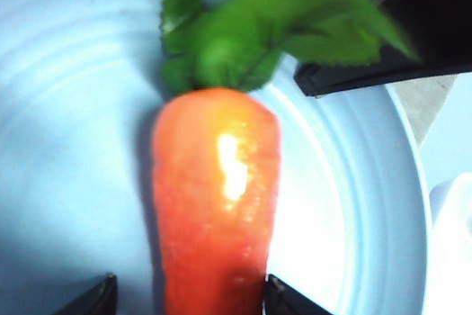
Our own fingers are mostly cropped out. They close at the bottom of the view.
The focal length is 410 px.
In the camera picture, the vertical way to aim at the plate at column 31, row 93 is up.
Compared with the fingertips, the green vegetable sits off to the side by 1 centimeter to the right.
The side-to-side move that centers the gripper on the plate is 5 centimeters to the left.
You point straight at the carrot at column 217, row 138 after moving 1 centimeter to the right and 5 centimeters up.
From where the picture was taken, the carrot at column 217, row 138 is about 11 centimeters away.
